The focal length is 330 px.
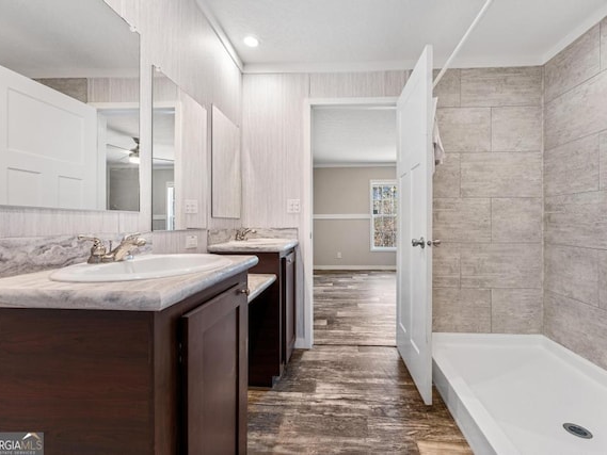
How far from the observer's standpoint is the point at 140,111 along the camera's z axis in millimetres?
1501

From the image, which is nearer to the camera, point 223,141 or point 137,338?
point 137,338

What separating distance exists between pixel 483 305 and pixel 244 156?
92.7 inches

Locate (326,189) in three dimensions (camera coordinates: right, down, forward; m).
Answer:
(0.56, -0.89, 7.60)

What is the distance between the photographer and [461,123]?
2.63 m

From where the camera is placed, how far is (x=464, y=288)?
264 cm

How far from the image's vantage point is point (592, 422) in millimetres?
1675

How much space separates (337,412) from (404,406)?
40 cm

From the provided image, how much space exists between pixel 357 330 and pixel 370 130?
3.00m

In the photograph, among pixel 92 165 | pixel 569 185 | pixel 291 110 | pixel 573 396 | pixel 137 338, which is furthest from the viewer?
pixel 291 110

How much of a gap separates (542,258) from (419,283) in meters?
1.33

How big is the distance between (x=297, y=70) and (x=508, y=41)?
5.36 ft

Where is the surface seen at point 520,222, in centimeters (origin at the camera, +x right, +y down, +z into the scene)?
(174, -4, 257)

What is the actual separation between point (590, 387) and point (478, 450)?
45.9 inches

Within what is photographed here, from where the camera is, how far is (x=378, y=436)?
1623 millimetres

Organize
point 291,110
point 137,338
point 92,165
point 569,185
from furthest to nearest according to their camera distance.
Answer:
point 291,110 > point 569,185 > point 92,165 > point 137,338

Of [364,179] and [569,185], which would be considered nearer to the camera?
[569,185]

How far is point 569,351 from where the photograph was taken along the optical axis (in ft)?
7.49

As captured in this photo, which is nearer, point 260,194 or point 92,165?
point 92,165

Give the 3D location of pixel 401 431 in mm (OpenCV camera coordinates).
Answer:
(503, 1039, 1657)

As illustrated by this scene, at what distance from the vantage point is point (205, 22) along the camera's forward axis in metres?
2.16

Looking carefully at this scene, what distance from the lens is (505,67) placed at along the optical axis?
2.59 metres

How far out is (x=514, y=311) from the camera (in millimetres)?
2590
